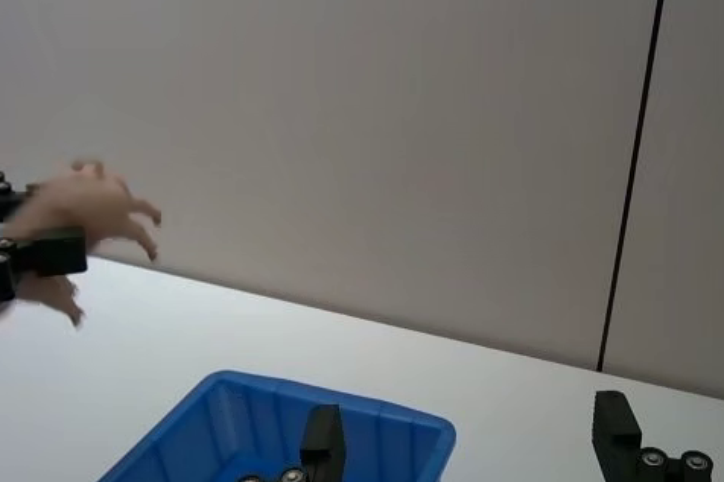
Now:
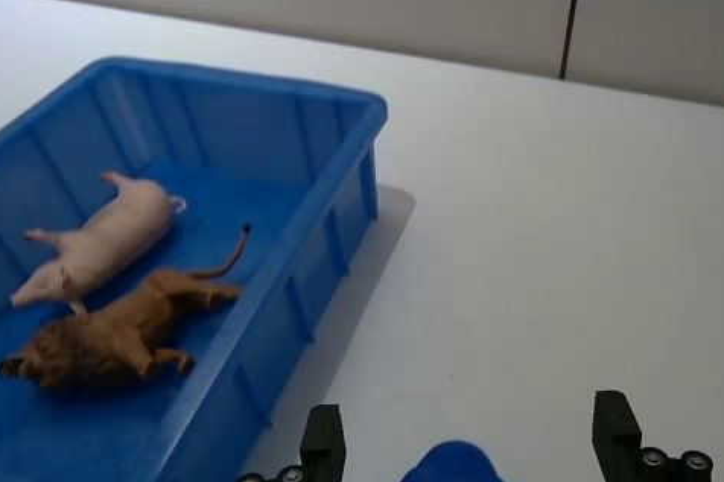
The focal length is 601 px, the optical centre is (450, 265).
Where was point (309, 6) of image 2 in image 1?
[377, 298]
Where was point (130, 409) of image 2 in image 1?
out of view
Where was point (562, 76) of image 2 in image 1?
[599, 367]
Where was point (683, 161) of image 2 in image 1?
[718, 463]
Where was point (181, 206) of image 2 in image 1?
out of view
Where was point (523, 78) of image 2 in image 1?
[565, 368]
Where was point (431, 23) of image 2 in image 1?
[483, 317]
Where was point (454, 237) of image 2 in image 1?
out of view
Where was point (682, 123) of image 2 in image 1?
[713, 420]
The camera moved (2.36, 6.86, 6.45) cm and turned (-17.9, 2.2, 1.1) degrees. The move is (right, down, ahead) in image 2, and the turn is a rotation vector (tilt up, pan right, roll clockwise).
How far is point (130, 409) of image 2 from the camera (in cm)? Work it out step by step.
In image 1: out of view, so can't triangulate
Estimated depth ≈ 26.5 cm
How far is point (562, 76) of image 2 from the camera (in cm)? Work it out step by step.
In image 1: (599, 367)
Lens distortion: small
Corrected for the turn = (599, 367) rotated by (17.9, -2.2, -1.1) degrees = (574, 175)
Shift in y = 175 − 76 = 99 px
Pixels from centre = 175 − 265 = -90 px
Depth = (focal length × move down − pixels from centre × move ahead) ÷ shift = (601 × 6.86 − (-90) × 6.45) ÷ 99 = (4122.86 − (-580.5)) ÷ 99 = 4703.36 ÷ 99 = 47.5 cm
